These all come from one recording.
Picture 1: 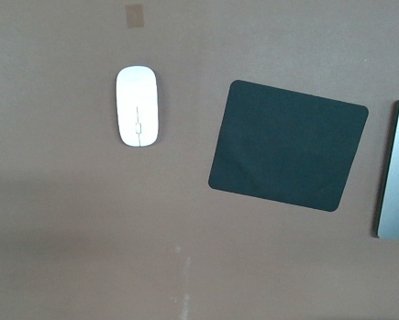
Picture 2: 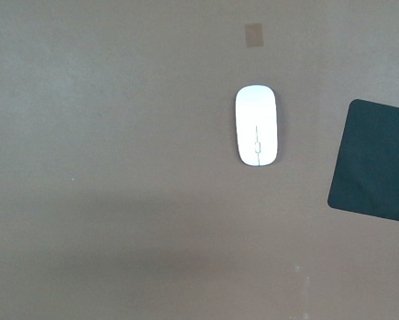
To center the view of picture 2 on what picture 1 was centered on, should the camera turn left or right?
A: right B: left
A

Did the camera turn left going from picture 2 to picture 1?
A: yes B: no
B

